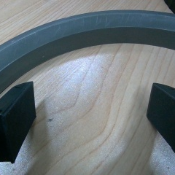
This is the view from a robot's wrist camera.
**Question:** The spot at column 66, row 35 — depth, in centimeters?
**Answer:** 11.1 centimeters

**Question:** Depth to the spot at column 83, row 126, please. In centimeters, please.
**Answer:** 10.0 centimeters

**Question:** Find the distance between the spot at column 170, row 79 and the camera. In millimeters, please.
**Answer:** 120 millimeters

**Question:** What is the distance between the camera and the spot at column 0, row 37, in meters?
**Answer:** 0.129 meters

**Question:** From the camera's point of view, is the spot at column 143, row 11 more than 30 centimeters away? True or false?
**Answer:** false

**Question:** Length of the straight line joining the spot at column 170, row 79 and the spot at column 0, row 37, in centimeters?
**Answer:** 13.9 centimeters

